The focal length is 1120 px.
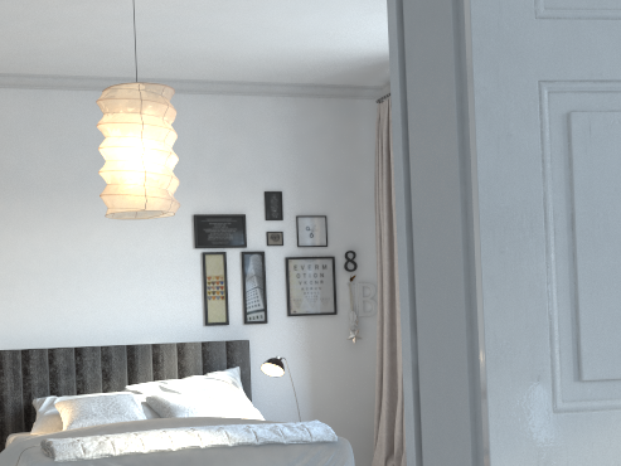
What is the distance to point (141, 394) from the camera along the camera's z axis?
275 inches

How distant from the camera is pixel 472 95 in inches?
80.4

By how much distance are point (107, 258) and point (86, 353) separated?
672 mm

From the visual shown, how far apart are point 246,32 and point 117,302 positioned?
2057 millimetres

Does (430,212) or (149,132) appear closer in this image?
(430,212)

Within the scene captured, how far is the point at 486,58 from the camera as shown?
205cm

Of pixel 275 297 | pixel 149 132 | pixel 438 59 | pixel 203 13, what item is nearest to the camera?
pixel 438 59

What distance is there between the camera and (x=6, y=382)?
699 centimetres

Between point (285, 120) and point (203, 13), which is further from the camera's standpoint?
point (285, 120)

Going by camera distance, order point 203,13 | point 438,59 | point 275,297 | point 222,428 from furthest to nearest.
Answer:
point 275,297, point 203,13, point 222,428, point 438,59

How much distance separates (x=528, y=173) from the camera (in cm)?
204

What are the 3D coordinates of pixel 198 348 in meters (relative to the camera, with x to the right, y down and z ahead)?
(-0.75, 0.77, 7.42)

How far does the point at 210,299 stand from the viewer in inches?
301

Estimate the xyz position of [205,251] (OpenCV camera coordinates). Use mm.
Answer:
(-718, 127, 7676)

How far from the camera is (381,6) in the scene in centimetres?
619

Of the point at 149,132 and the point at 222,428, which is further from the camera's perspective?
the point at 222,428

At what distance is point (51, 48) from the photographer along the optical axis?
672 centimetres

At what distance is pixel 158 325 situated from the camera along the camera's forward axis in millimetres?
7513

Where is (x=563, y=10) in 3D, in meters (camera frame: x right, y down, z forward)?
(0.46, -0.40, 2.09)

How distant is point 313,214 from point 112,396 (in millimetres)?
2089

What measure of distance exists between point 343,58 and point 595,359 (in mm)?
5423

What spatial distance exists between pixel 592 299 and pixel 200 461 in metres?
3.54

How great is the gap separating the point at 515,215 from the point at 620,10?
44 centimetres
